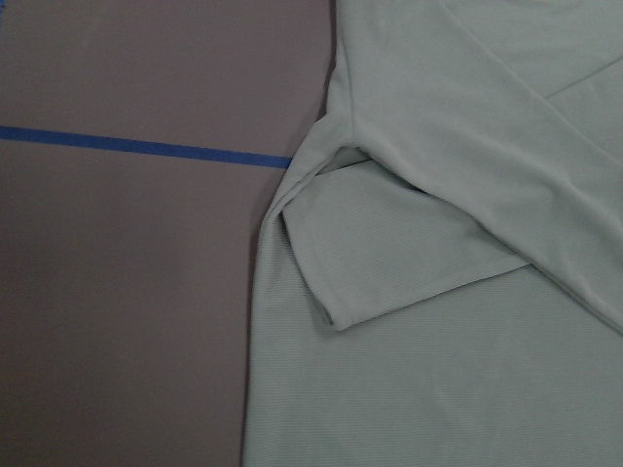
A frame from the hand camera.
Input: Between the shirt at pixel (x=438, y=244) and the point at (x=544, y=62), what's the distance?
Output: I'd say 23.4 centimetres.
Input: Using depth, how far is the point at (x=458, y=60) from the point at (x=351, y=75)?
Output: My estimate is 11.0 centimetres.
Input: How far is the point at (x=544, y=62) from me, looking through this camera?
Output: It's about 45.7 centimetres away.
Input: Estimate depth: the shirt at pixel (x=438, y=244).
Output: 38.6 centimetres from the camera.
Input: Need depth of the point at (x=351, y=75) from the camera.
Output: Somewhere near 40.3 centimetres.
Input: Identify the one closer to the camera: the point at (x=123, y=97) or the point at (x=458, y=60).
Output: Closer: the point at (x=123, y=97)
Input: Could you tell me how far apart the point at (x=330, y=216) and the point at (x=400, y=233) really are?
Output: Estimated: 6.1 centimetres.
